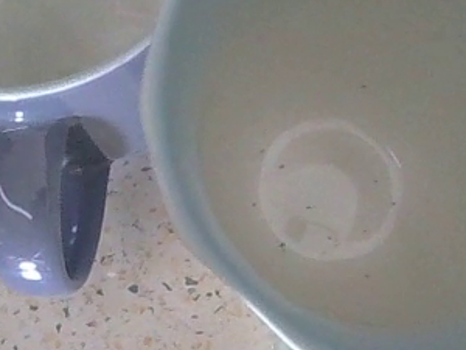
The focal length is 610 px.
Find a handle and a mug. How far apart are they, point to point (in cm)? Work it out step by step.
Handle: pixel (47, 168), depth ≈ 12.0 cm
Mug: pixel (434, 86), depth ≈ 12.3 cm
Difference in the image plane ≈ 7.9 cm
Depth difference = 12.3 − 12.0 = 0.3 cm
Straight-line distance = √(difference in the image plane² + depth difference²) = √(7.9² + 0.3²) = 7.9 cm
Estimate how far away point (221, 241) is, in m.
0.09
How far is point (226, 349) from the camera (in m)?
0.19
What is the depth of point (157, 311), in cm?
19.0
